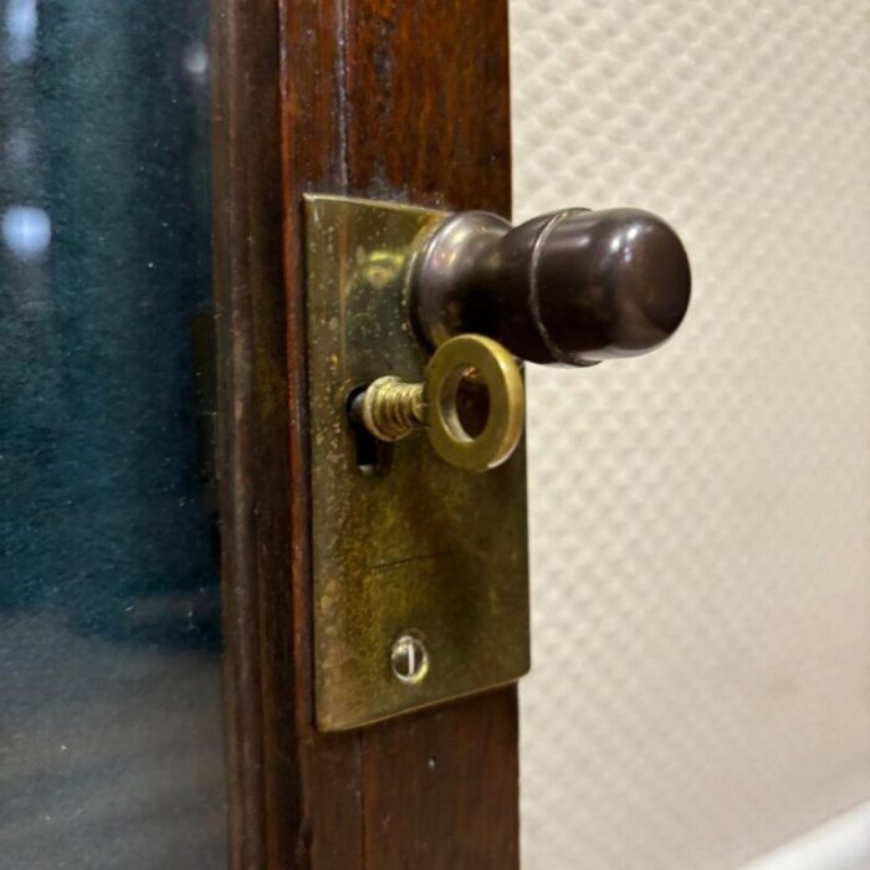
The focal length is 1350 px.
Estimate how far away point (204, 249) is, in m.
0.271
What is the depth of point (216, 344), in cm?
26.6
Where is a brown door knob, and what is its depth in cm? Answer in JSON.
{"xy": [554, 283], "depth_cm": 24.4}
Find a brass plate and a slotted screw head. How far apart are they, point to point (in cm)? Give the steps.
Brass plate: at (399, 506), depth ~ 26.4 cm
Slotted screw head: at (409, 659), depth ~ 26.7 cm
Gap in the image plane ~ 3.0 cm
Depth gap = 26.7 - 26.4 = 0.3 cm
Total distance = sqrt(gap in the image plane**2 + depth gap**2) = sqrt(3.0**2 + 0.3**2) = 3.0 cm
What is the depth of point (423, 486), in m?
0.267
